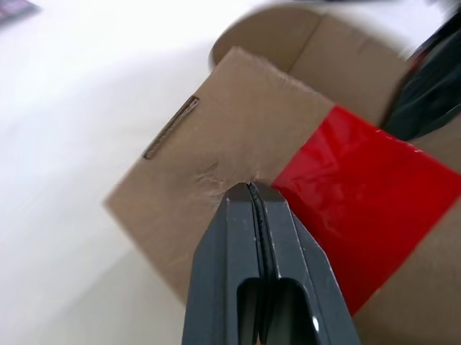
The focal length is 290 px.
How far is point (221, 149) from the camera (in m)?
0.112
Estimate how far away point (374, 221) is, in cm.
8.7
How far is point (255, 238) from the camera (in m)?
0.065
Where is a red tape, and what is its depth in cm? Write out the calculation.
Location: (359, 187)
Endpoints: (298, 151), (412, 249)
Span in the image = sqrt((412 - 298)^2 + (249 - 151)^2) = 150 px
Physical span ≈ 4.6 cm
Depth = focal length * physical span / span in the image = 290 * 4.6 / 150 = 8.9 cm
